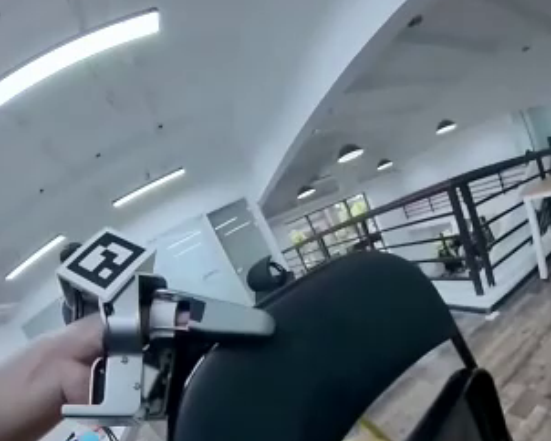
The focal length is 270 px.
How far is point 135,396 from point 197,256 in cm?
546.5

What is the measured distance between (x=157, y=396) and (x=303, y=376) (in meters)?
0.125

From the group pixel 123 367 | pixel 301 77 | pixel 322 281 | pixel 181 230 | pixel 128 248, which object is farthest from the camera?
pixel 181 230

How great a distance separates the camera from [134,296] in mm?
214

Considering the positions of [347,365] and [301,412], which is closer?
[301,412]

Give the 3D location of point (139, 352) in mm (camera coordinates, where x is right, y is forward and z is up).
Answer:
(-110, 198, -92)

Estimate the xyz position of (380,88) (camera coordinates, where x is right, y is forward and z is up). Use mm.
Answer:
(1991, 5663, 2901)

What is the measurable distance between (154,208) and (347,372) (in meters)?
5.623

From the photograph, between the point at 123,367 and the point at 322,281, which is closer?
the point at 123,367

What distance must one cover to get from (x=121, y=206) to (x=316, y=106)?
404.8cm

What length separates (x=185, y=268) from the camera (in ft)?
17.636

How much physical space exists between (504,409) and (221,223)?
17.484 feet

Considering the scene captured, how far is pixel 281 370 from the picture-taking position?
0.709ft

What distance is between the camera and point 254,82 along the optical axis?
3.933m

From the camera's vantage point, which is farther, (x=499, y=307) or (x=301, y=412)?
(x=499, y=307)

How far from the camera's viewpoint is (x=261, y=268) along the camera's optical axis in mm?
1486

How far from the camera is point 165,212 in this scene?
5375 millimetres

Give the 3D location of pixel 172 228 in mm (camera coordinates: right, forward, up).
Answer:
(-1905, 5385, -93)

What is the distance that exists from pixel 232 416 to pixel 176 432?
0.163 feet

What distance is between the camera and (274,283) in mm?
1399

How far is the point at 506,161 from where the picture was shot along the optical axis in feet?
6.164

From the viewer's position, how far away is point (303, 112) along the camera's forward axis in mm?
3062

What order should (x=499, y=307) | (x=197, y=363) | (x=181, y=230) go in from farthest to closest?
1. (x=181, y=230)
2. (x=499, y=307)
3. (x=197, y=363)
